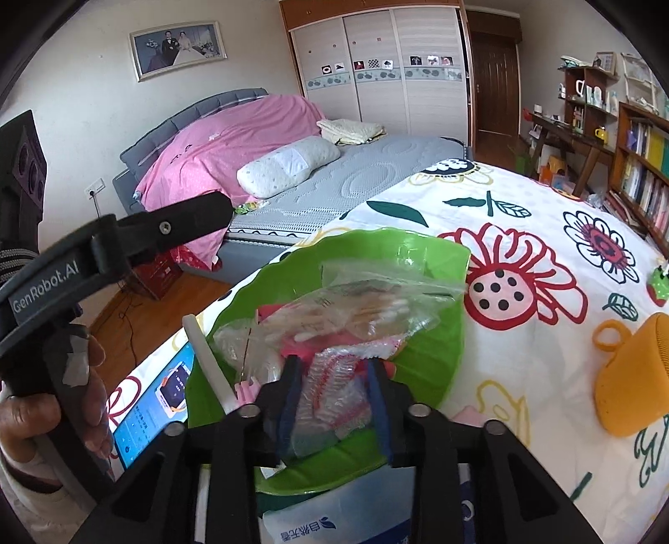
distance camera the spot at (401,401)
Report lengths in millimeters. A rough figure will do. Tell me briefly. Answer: Estimated at 85 millimeters.
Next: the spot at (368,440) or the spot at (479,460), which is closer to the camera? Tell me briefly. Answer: The spot at (479,460) is in front.
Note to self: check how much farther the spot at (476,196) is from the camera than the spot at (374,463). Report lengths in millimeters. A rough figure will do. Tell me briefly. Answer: Something like 221 millimeters.
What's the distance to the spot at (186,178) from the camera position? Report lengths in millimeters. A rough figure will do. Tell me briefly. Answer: I'd say 1033 millimeters.
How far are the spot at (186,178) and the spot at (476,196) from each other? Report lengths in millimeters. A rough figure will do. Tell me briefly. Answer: approx 1266 millimeters
